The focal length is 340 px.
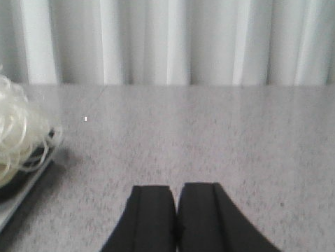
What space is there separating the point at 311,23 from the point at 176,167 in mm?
456

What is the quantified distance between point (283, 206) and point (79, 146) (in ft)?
0.815

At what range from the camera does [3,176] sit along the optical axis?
28.7 centimetres

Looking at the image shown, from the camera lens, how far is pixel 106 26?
2.220 ft

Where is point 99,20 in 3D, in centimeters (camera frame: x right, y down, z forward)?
(-13.6, -21.0, 68.5)

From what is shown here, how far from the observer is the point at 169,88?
68.8cm

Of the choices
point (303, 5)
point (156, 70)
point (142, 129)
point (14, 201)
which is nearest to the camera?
point (14, 201)

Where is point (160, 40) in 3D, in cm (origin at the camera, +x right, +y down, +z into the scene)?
(-1.4, -17.7, 70.7)

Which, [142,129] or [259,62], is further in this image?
[259,62]

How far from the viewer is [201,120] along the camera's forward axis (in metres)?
0.517

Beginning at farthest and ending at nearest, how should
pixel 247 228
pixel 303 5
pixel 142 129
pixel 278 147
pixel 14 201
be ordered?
pixel 303 5
pixel 142 129
pixel 278 147
pixel 14 201
pixel 247 228

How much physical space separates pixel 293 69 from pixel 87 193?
21.03 inches

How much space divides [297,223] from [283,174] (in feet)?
0.266

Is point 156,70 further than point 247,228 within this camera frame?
Yes

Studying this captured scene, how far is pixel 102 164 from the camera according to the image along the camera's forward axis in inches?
15.23

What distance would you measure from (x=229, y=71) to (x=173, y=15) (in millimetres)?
165

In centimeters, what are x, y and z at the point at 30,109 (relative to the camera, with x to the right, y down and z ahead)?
(-13.5, -1.6, 34.1)

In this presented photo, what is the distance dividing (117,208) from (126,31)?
481 millimetres

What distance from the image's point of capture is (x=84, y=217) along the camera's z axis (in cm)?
29.7

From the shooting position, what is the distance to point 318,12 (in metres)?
0.650

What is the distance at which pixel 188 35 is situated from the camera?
0.690 metres

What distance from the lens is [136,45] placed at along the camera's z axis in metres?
0.726
